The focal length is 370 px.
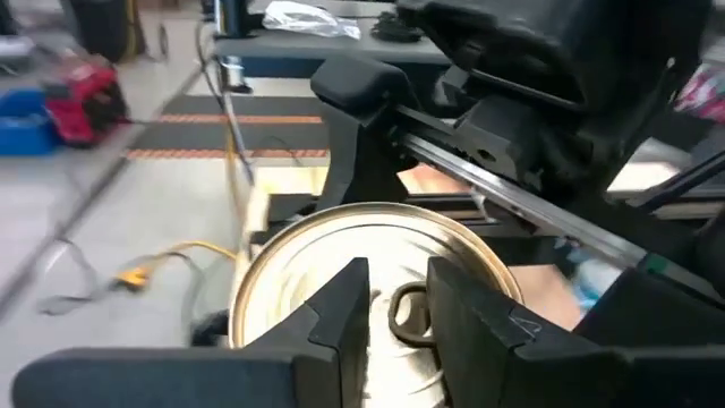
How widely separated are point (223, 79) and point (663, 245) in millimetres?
780

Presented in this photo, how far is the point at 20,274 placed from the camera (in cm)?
144.9

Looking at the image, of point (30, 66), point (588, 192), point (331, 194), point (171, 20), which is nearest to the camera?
point (588, 192)

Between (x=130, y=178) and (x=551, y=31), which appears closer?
(x=551, y=31)

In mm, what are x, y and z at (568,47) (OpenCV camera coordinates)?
(41, -33, 74)

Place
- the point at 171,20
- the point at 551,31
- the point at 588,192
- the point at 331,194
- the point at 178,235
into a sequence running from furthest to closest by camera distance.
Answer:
the point at 171,20, the point at 178,235, the point at 331,194, the point at 588,192, the point at 551,31

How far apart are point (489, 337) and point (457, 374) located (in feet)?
0.072

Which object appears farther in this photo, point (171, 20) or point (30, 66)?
point (171, 20)

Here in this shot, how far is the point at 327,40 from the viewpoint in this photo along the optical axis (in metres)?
0.727

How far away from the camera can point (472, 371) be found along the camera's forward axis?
7.3 centimetres

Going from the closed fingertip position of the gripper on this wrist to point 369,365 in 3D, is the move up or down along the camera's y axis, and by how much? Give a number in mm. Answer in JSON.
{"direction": "down", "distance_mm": 23}

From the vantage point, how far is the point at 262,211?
49.7 centimetres

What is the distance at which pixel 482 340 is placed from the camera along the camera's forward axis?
2.67 inches

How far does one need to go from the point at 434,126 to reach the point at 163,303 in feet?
5.032

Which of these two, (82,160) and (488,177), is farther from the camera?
(82,160)

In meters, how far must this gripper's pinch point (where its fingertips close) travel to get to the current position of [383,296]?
0.010

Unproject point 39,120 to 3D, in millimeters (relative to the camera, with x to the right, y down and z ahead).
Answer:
(-1880, -501, 2090)

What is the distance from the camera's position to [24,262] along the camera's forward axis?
1.502m

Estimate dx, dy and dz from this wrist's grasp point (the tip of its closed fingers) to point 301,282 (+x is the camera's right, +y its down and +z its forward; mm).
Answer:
(-31, 5, 8)

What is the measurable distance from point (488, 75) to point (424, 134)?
0.040m

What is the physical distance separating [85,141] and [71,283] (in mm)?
1174

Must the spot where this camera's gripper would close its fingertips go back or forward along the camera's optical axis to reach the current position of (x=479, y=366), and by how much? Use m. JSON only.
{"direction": "back", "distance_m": 0.041}

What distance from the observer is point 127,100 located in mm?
2803

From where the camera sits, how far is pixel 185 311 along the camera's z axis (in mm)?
1369

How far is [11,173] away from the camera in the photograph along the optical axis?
6.450 ft

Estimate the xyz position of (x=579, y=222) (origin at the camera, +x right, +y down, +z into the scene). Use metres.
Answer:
(0.066, 0.005, 0.113)

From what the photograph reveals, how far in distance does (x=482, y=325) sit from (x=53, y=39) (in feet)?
15.354
